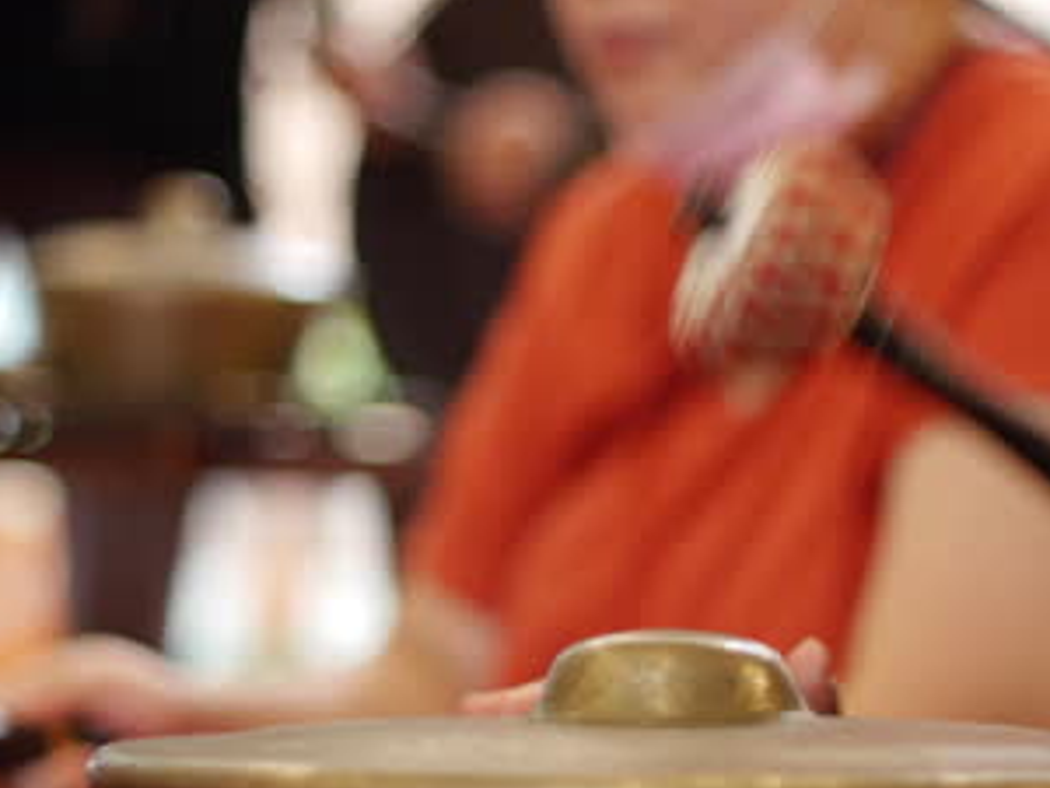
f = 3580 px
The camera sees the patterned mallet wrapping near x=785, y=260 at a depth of 35.7 in.
